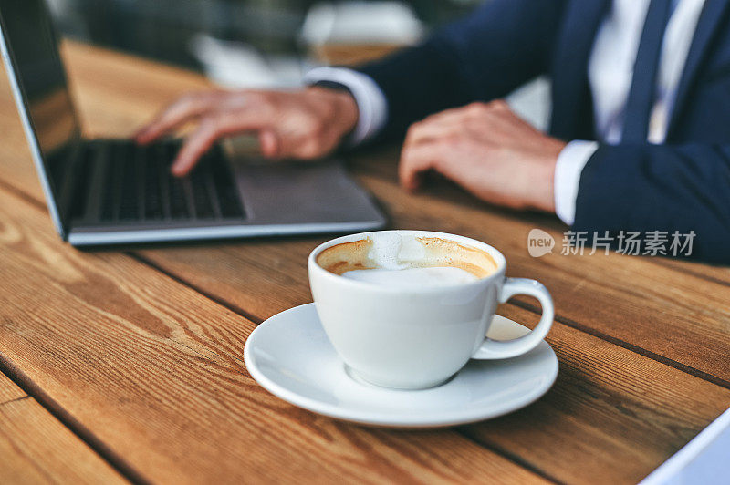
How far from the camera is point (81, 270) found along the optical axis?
0.55 meters

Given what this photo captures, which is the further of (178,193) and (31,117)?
(178,193)

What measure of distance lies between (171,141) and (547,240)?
1.84 ft

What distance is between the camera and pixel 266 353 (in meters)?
0.37

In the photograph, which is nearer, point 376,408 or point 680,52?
point 376,408

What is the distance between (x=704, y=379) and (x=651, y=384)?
0.13 feet

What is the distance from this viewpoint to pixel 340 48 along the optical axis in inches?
98.3

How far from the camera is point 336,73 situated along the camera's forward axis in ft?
3.26

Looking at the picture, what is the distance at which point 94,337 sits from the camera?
1.45 ft

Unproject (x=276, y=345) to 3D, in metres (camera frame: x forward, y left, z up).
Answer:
(0.38, 0.05, -0.06)

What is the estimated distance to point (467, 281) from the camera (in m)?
0.36

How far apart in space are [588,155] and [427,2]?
2.89 metres

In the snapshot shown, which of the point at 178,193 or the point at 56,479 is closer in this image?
the point at 56,479

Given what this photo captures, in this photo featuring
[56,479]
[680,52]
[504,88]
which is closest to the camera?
[56,479]

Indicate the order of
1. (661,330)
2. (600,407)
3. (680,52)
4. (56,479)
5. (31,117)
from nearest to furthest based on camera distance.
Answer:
(56,479) < (600,407) < (661,330) < (31,117) < (680,52)

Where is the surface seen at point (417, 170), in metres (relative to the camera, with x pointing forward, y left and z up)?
(0.78, -0.06, 0.09)

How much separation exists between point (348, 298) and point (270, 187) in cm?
45

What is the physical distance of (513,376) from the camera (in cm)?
36

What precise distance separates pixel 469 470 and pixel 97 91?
1227mm

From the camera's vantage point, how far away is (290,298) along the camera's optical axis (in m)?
0.51

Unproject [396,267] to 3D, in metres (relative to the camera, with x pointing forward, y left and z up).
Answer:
(0.38, -0.02, -0.02)

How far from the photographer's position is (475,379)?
14.3 inches

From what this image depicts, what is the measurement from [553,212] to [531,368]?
0.37 m
